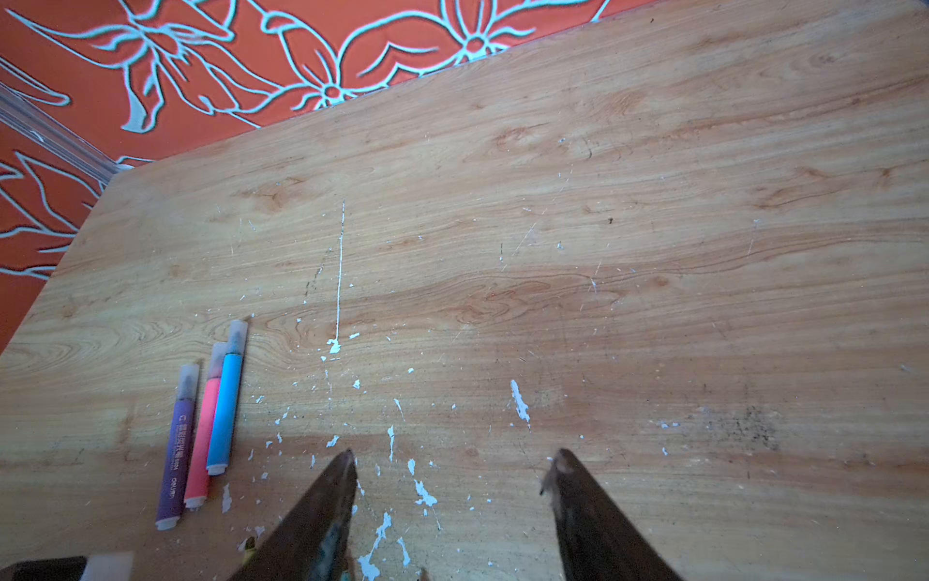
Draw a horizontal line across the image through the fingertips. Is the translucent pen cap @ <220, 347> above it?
yes
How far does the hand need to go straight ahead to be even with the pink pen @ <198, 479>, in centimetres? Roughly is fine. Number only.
12
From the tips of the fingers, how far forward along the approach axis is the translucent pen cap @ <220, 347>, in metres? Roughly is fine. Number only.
0.21
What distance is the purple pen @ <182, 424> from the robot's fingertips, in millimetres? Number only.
332
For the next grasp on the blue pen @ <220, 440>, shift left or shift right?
left
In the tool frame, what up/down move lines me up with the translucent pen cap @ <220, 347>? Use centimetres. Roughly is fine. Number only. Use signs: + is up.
-12
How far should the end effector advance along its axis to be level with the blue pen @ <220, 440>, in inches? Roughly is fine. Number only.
5
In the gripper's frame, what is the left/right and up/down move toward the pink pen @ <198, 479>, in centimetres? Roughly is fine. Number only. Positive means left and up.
[21, -18]
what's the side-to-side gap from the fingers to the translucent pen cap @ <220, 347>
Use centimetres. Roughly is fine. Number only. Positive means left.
23
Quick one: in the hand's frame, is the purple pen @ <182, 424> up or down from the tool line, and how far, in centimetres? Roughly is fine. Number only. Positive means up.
-16
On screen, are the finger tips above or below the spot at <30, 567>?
above
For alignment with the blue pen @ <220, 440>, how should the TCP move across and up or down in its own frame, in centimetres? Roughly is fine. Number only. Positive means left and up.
[20, -16]
